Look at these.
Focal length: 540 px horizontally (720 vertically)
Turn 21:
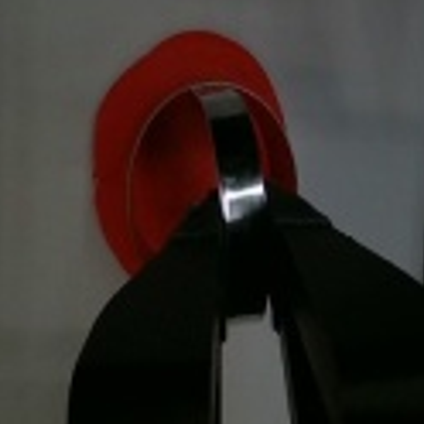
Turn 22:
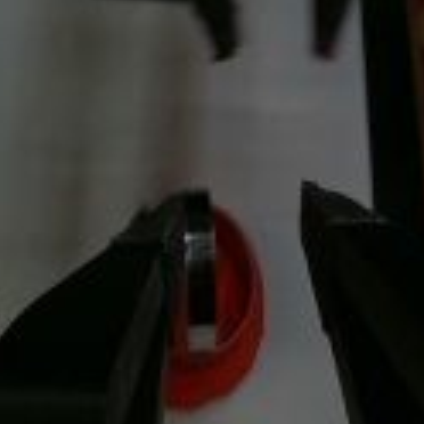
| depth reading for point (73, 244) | 300 millimeters |
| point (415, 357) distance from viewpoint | 82 millimeters |
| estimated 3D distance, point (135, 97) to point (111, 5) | 57 millimeters |
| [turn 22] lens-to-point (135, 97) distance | 329 millimeters |
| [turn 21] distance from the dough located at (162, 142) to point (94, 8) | 50 millimeters |
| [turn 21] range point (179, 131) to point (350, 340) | 156 millimeters |
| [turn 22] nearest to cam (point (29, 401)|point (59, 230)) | point (29, 401) |
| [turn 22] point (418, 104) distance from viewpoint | 330 millimeters |
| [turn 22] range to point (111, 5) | 349 millimeters |
